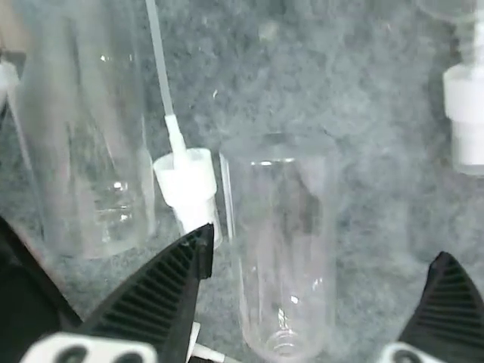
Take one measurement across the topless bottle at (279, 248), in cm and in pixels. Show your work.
Actual span: about 5.1 cm
Endpoints: (230, 254), (335, 242)
Span in the image = sqrt((335 - 230)^2 + (254 - 242)^2) = 106 px
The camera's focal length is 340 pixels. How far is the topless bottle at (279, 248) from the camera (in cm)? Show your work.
Depth = focal length * actual span / span in the image = 340 * 5.1 / 106 = 16.4 cm
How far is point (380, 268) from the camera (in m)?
0.170
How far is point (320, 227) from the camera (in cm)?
16.2
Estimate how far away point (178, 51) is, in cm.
13.5
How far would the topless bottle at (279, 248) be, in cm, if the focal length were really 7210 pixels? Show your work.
Depth = focal length * actual span / span in the image = 7210 * 5.1 / 106 = 346.9 cm
